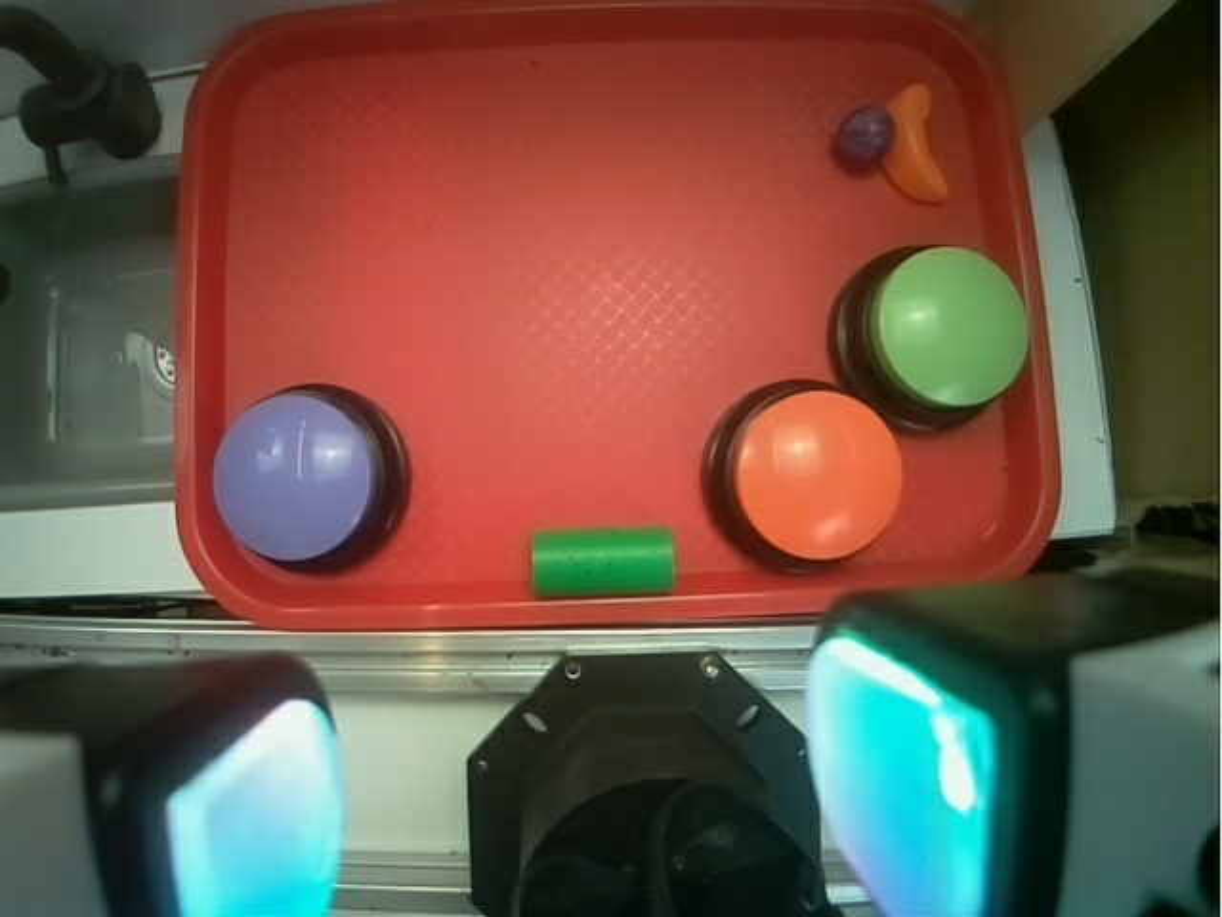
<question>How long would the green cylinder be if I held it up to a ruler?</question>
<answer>6.2 cm</answer>
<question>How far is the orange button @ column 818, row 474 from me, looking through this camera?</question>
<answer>26.2 cm</answer>
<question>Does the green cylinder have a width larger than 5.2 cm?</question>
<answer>no</answer>
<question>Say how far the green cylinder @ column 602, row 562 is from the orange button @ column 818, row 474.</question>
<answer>9.8 cm</answer>
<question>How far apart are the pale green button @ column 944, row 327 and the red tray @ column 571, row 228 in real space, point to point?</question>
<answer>17.5 cm</answer>
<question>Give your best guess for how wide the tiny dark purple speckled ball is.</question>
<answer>2.9 cm</answer>
